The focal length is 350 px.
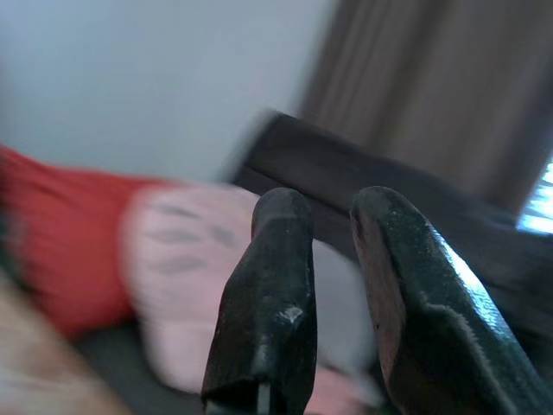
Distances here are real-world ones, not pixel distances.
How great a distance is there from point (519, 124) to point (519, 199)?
0.195 metres

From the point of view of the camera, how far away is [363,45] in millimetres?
1016

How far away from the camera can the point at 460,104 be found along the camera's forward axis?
92.4cm

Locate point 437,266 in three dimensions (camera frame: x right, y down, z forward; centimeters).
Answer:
(3.0, 1.1, 6.1)

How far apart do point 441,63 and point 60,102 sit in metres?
1.014

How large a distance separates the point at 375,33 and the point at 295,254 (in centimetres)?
110.7

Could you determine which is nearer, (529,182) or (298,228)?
(298,228)

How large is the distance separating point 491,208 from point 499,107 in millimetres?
273

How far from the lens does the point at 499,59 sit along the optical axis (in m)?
0.872

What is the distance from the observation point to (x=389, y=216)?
0.074 meters

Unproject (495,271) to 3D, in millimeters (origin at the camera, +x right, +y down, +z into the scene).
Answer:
(569, 165, 845)

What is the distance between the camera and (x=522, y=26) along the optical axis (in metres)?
0.843

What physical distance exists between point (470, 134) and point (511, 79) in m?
0.164

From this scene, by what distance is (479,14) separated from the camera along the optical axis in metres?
0.876

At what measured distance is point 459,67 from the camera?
2.996ft

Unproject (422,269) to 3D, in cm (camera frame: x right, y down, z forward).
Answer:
(2.7, 1.1, 6.0)

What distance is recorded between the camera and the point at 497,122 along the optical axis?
2.932ft

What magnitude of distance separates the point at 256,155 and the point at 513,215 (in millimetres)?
712

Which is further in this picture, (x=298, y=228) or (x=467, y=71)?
(x=467, y=71)

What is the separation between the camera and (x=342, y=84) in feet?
3.486

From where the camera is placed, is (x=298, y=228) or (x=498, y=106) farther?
(x=498, y=106)
